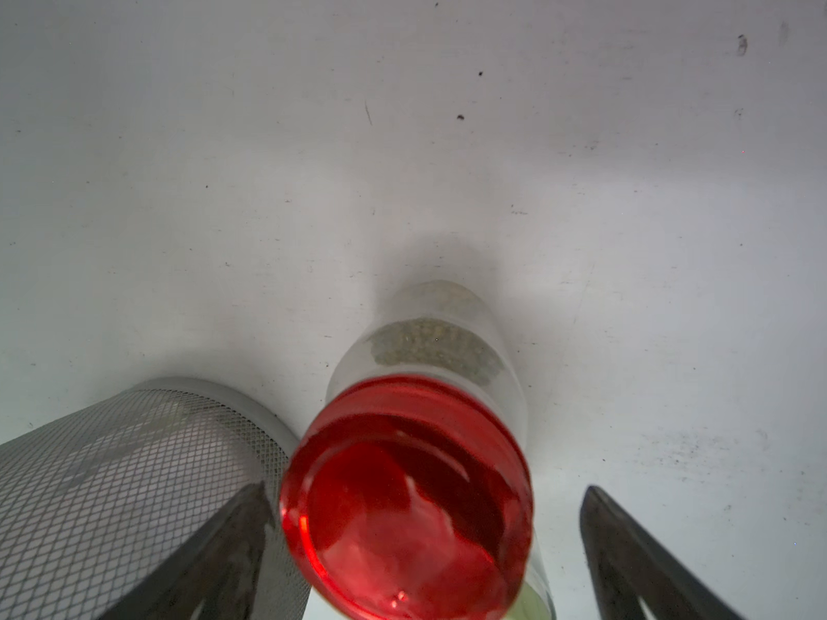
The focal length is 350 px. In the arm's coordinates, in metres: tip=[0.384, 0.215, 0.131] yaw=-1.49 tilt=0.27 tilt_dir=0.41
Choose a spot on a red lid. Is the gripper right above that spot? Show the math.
Red lid: at (408, 498)
Where the gripper would land: (422, 506)
Offset right in the picture: about -0.002 m
Offset up in the picture: about 0.014 m
Picture right, in the arm's axes = (cos(yaw), sin(yaw)) = (cos(-1.49), sin(-1.49)) = (0.081, -0.997)
Picture up, in the arm's axes = (-sin(yaw), cos(yaw)) = (0.997, 0.081)
Move = offset right * picture right + offset up * picture up = -0.002 * (0.081, -0.997) + 0.014 * (0.997, 0.081) = (0.014, 0.003) m
Goal = tip + move = (0.384, 0.215) + (0.014, 0.003) = (0.398, 0.218) m
Length of the move = sqrt(0.014^2 + 0.003^2) = 0.014 m
Lined up (within 0.02 m)? 0.014 < 0.02, so yes
